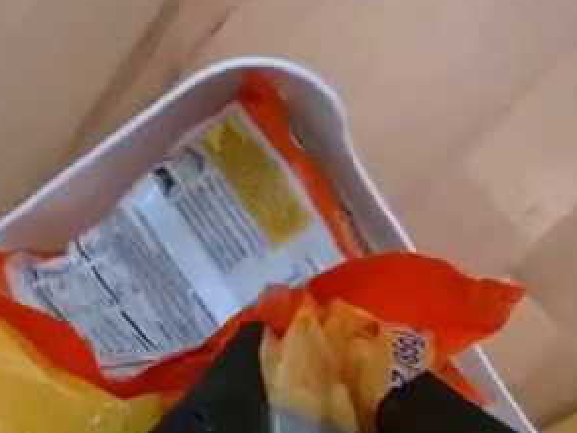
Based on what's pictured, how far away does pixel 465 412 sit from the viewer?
0.236ft

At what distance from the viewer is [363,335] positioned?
0.090 metres

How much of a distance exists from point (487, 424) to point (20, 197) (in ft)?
0.580

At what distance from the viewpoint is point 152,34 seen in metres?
0.197

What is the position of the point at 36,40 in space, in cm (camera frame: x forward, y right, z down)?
(19.2, -7.7, -5.4)

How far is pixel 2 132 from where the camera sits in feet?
0.651

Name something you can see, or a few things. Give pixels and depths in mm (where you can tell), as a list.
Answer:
- orange-red plastic packet (316, 359): 84 mm
- white rectangular bin (89, 191)

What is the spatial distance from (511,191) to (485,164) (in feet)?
0.048

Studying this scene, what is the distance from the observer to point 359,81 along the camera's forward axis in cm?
21.2

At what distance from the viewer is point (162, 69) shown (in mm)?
201

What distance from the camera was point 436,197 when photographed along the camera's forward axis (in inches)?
9.01

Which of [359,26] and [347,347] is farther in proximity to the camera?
[359,26]

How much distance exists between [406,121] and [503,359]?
103 mm

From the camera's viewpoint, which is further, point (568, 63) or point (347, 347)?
point (568, 63)

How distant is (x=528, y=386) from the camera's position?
0.853 ft

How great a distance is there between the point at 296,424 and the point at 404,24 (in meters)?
0.162

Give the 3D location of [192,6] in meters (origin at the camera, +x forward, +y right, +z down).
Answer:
(0.197, -0.030, -0.064)
